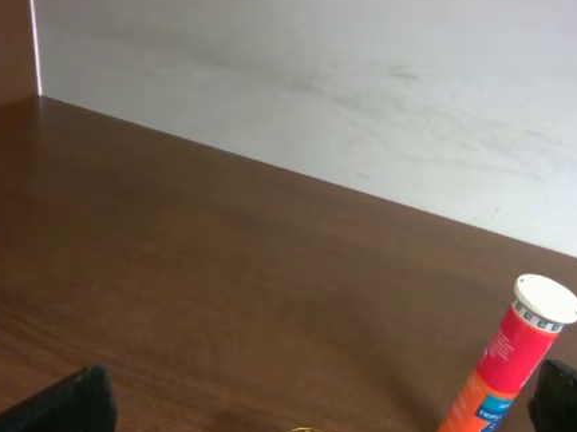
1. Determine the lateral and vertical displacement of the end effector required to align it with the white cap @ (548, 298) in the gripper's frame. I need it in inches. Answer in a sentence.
The alignment correction needed for the white cap @ (548, 298) in the tool frame is 4.3 inches right and 2.0 inches down.
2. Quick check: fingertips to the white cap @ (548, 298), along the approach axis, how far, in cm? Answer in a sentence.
For the fingertips to be even with the white cap @ (548, 298), the arm must advance 10.7 centimeters.
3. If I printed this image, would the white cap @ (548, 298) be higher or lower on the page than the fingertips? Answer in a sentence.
In the image, the white cap @ (548, 298) appears higher than the fingertips.
